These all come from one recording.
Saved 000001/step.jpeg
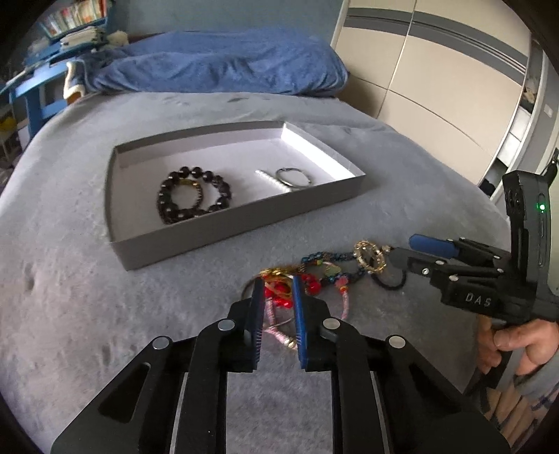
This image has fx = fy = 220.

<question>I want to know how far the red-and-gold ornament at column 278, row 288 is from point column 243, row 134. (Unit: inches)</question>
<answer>Straight line: 10.7 inches.</answer>
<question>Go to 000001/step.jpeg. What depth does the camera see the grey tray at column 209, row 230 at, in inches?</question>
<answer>6.6 inches from the camera.</answer>
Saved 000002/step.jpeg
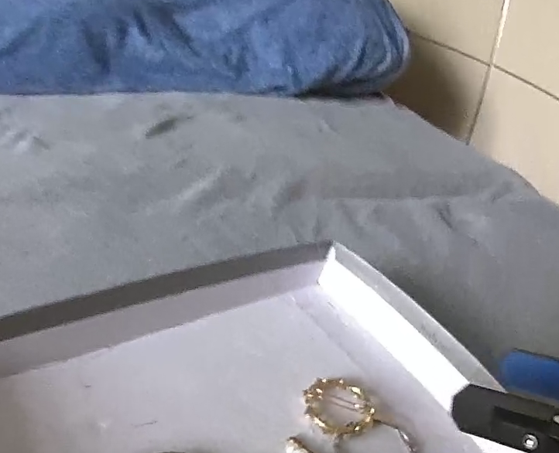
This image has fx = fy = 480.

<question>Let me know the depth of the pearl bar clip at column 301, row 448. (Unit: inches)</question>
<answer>Its depth is about 8.2 inches.</answer>
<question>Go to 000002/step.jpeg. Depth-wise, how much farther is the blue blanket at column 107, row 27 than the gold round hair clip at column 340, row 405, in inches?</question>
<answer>Just about 22.0 inches.</answer>
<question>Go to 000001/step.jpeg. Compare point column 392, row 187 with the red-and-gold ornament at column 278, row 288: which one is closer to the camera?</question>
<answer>The red-and-gold ornament at column 278, row 288, I think.</answer>
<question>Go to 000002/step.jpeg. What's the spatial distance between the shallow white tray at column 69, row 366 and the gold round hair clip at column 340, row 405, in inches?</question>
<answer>Around 5.7 inches.</answer>
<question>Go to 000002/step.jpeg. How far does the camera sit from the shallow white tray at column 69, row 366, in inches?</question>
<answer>Somewhere near 8.5 inches.</answer>
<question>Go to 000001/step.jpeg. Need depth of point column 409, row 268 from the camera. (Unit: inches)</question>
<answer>I'd say 6.3 inches.</answer>
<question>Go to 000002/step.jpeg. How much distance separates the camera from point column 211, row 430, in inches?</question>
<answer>Maybe 8.2 inches.</answer>
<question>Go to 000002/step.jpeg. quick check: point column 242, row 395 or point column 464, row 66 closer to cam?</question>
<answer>That's point column 242, row 395.</answer>
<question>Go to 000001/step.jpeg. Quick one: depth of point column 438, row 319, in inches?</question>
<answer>I'd estimate 6.3 inches.</answer>
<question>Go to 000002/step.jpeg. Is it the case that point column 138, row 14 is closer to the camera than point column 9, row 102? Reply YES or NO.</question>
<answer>NO</answer>
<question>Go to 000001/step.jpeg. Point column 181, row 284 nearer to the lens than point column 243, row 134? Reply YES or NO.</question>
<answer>YES</answer>
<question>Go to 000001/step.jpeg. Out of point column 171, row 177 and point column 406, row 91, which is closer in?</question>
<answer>point column 171, row 177</answer>
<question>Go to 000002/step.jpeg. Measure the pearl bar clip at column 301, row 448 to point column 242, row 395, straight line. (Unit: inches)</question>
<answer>About 1.7 inches apart.</answer>
